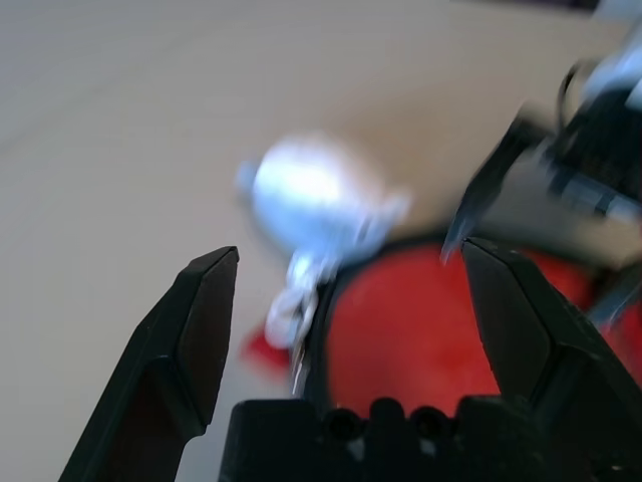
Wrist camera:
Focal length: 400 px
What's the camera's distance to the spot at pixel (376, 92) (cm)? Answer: About 42cm
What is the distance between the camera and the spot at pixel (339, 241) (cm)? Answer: About 24cm
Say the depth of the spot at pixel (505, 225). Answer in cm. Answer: About 30cm
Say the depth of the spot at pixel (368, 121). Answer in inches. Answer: About 15in
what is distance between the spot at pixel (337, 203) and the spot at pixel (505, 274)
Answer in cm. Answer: About 15cm
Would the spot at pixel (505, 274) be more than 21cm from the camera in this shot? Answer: No
